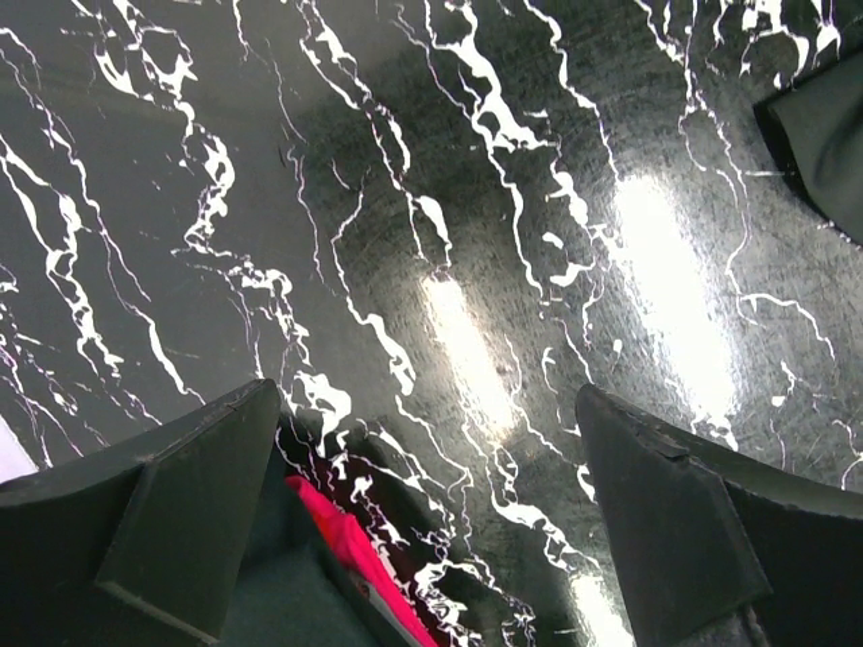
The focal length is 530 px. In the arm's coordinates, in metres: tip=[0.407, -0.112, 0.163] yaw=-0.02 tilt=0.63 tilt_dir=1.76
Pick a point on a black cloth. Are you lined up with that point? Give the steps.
Black cloth: at (811, 124)
Spot straight below the gripper: (469, 296)
Gap right in the picture: about 0.157 m
Gap up in the picture: about 0.090 m
Picture right, in the arm's axes = (cos(yaw), sin(yaw)) = (cos(-0.02), sin(-0.02)) = (1.000, -0.020)
Picture up, in the arm's axes = (-sin(yaw), cos(yaw)) = (0.020, 1.000)
Move = gap right * picture right + gap up * picture up = 0.157 * (1.000, -0.020) + 0.090 * (0.020, 1.000) = (0.159, 0.087) m
New position = tip + move = (0.407, -0.112) + (0.159, 0.087) = (0.566, -0.025) m
Length of the move = sqrt(0.159^2 + 0.087^2) = 0.181 m
Lined up (within 0.02 m)? 0.181 >= 0.02, so no
